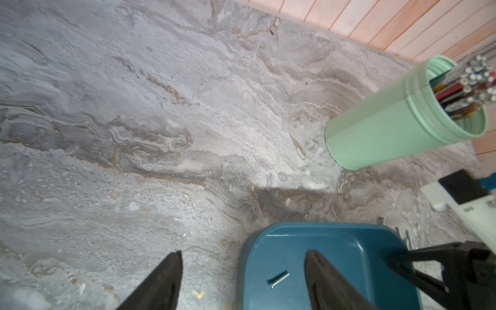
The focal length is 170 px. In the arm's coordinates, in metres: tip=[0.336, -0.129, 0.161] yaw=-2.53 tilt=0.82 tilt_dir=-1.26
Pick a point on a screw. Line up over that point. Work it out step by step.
Screw: at (283, 277)
Spot straight below the gripper: (210, 233)
Gap right in the image ~ 0.101 m
Gap up in the image ~ -0.054 m
Image right, in the arm's axes = (cos(yaw), sin(yaw)) = (cos(-2.53), sin(-2.53)) = (-0.819, -0.574)
Image up, in the arm's axes = (-sin(yaw), cos(yaw)) = (0.574, -0.819)
Move = gap right * image right + gap up * image up = 0.101 * (-0.819, -0.574) + (-0.054) * (0.574, -0.819) = (-0.114, -0.014) m
New position = tip + move = (0.336, -0.129) + (-0.114, -0.014) = (0.222, -0.143) m
Distance to move = sqrt((-0.114)**2 + (-0.014)**2) = 0.115 m
Already lined up (within 0.02 m)? 0.115 >= 0.02, so no
